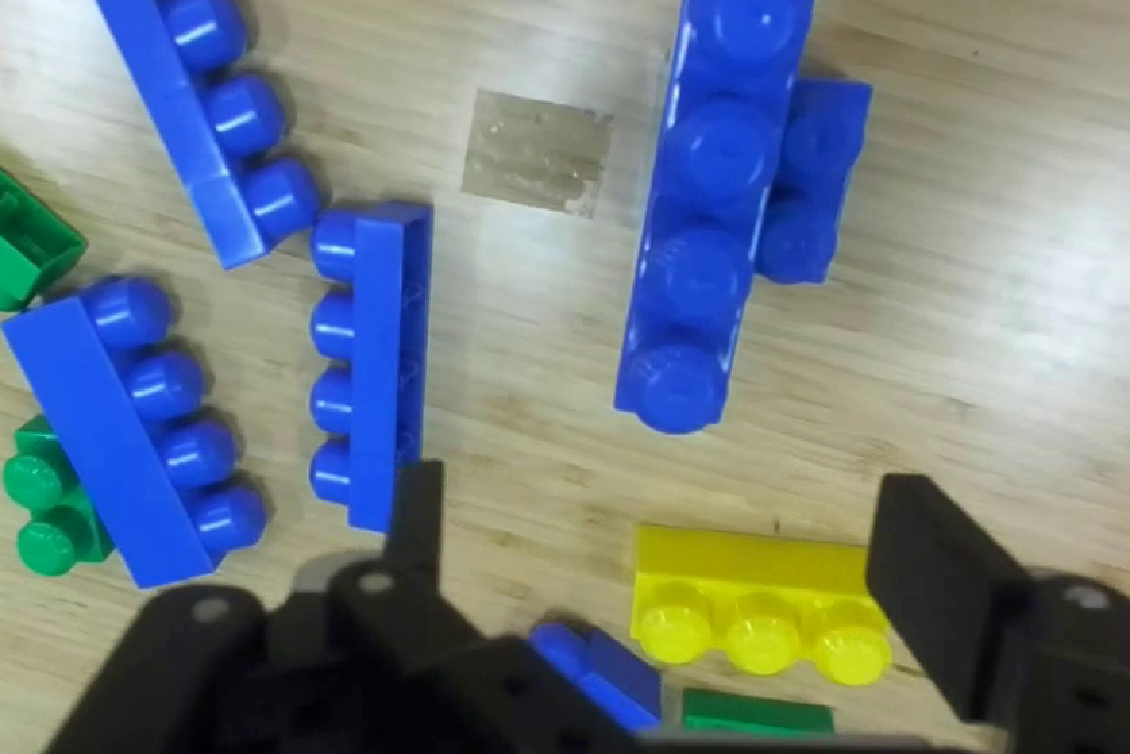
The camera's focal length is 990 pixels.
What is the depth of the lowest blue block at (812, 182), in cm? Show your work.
Real size: about 6.1 cm
Opposite edges: (789, 284), (837, 80)
Size in the image = sqrt((837 - 789)^2 + (284 - 80)^2) = 210 px
Depth = focal length * real size / size in the image = 990 * 6.1 / 210 = 28.8 cm
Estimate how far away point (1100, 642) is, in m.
0.111
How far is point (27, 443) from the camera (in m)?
0.419
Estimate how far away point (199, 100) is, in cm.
34.3
